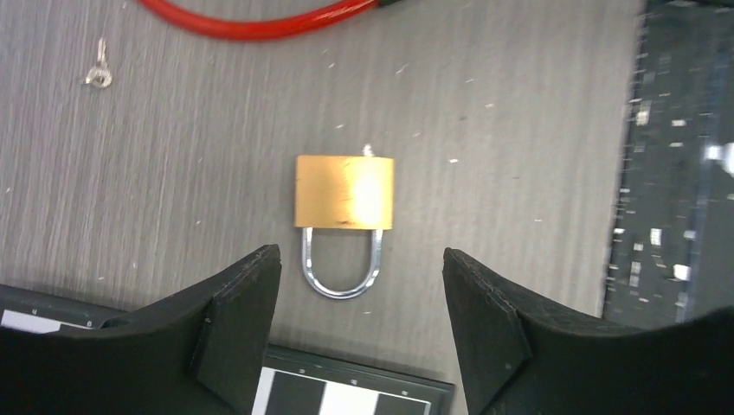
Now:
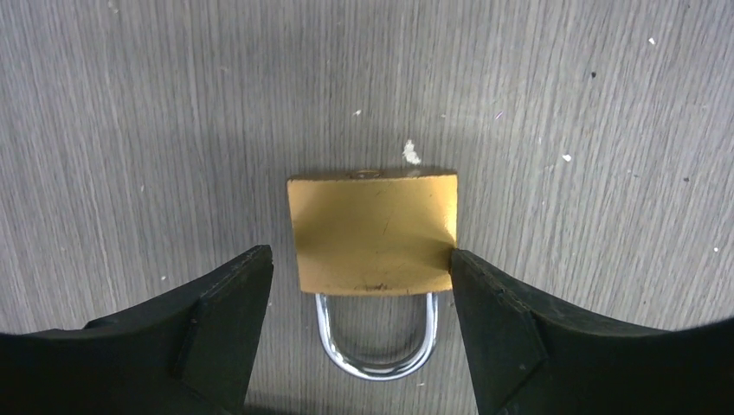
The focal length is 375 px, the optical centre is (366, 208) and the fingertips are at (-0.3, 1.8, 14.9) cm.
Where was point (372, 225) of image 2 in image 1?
[344, 182]
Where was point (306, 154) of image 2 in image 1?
[308, 146]
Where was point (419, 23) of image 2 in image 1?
[375, 85]
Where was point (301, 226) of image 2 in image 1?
[301, 183]
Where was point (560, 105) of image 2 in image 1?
[447, 132]
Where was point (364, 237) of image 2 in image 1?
[339, 190]
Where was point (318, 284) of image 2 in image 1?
[307, 221]
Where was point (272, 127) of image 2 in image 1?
[290, 129]
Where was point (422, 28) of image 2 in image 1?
[377, 87]
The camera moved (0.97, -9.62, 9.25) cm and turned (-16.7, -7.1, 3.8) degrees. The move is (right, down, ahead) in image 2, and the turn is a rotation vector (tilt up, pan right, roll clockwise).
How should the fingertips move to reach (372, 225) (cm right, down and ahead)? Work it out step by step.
Same point in image 1: (344, 182)
Lens distortion: small
With the camera's turn undone = (344, 182) rotated by (16.7, 7.1, -3.8) degrees = (385, 67)
Disparity in y = 67 − 225 = -158 px
Pixels from centre = 67 − 208 = -141 px
Depth = (focal length × move down − pixels from centre × move ahead) ÷ disparity = (375 × (-9.62) − (-141) × 9.25) ÷ (-158) = (-3607.5 − (-1304.25)) ÷ (-158) = -2303.25 ÷ (-158) = 14.6 cm
Right of the camera = (x − centre x) × depth ÷ focal length = (372 − 366) × 14.6 ÷ 375 = 0.2 cm
Down from the camera = (y − centre y) × depth ÷ focal length = (225 − 208) × 14.6 ÷ 375 = 0.7 cm
Offset = (right, down, depth) − fingertips = (0.2, 0.7, 14.6) − (-0.3, 1.8, 14.9) = (0.5, -1.1, -0.3) cm
Would the fingertips close on that exact spot? maybe
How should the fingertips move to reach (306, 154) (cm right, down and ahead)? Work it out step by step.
Same point in image 1: (308, 146)
Lens distortion: small
With the camera's turn undone = (308, 146) rotated by (16.7, 7.1, -3.8) degrees = (344, 29)
Disparity in y = 29 − 154 = -125 px
Pixels from centre = 29 − 208 = -179 px
Depth = (focal length × move down − pixels from centre × move ahead) ÷ disparity = (375 × (-9.62) − (-179) × 9.25) ÷ (-125) = (-3607.5 − (-1655.75)) ÷ (-125) = -1951.75 ÷ (-125) = 15.6 cm
Right of the camera = (x − centre x) × depth ÷ focal length = (306 − 366) × 15.6 ÷ 375 = -2.5 cm
Down from the camera = (y − centre y) × depth ÷ focal length = (154 − 208) × 15.6 ÷ 375 = -2.2 cm
Offset = (right, down, depth) − fingertips = (-2.5, -2.2, 15.6) − (-0.3, 1.8, 14.9) = (-2.2, -4.0, 0.7) cm
Would the fingertips close on that exact spot? no
